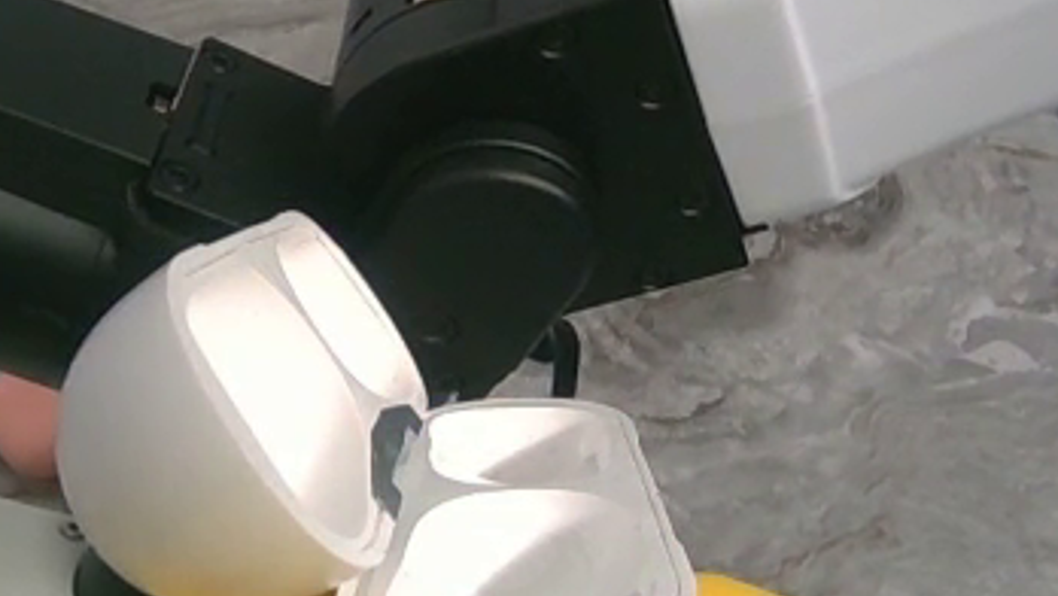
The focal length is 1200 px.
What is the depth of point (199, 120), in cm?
19.7
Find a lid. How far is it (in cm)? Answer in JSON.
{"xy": [229, 393], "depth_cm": 7.1}
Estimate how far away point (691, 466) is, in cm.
45.8
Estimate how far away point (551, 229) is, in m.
0.18
